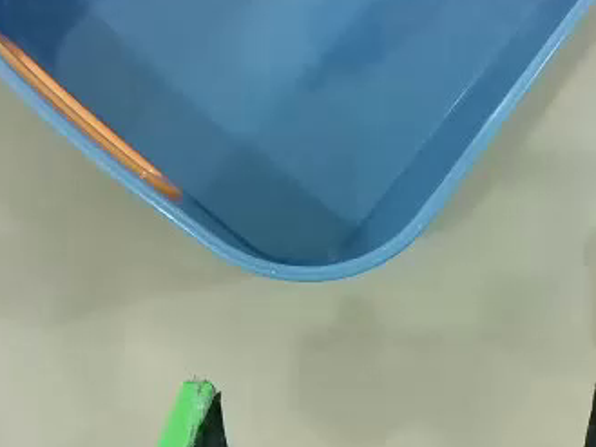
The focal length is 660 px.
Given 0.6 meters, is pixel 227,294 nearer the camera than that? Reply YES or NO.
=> YES
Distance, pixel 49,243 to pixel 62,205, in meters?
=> around 0.016 meters
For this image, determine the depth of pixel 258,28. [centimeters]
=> around 26.1 centimeters
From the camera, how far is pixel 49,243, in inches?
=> around 9.9 inches
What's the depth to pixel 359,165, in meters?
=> around 0.254 meters
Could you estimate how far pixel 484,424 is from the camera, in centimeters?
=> around 24.9 centimeters
